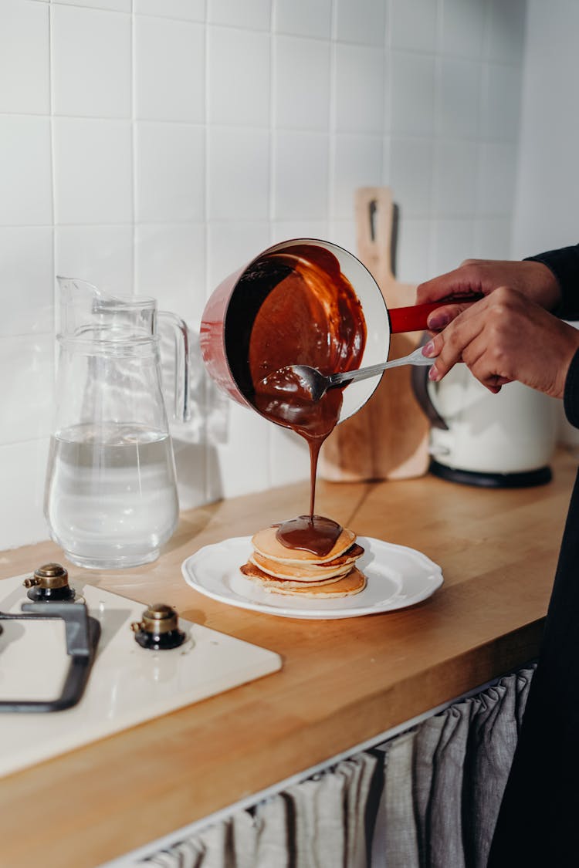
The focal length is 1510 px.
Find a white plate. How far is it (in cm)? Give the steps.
Pixel: (377, 565)
Edge pixels: (184, 575), (441, 581)
Span in the image = sqrt((441 - 184)**2 + (581 - 575)**2) = 257 px
True span ~ 23.1 cm
Depth = focal length * true span / span in the image = 1510 * 23.1 / 257 = 135.7 cm
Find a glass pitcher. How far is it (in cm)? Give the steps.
Pixel: (112, 429)
Edge pixels: (112, 296), (112, 567)
Span in the image = 567 - 296 = 271 px
True span ~ 24.8 cm
Depth = focal length * true span / span in the image = 1510 * 24.8 / 271 = 138.2 cm
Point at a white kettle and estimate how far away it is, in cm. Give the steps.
Pixel: (487, 430)
Edge pixels: (416, 395), (551, 457)
Span in the image = sqrt((551 - 416)**2 + (457 - 395)**2) = 149 px
True span ~ 17.1 cm
Depth = focal length * true span / span in the image = 1510 * 17.1 / 149 = 173.3 cm
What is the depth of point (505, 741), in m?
1.331
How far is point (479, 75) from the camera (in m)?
1.873
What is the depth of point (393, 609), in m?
1.287
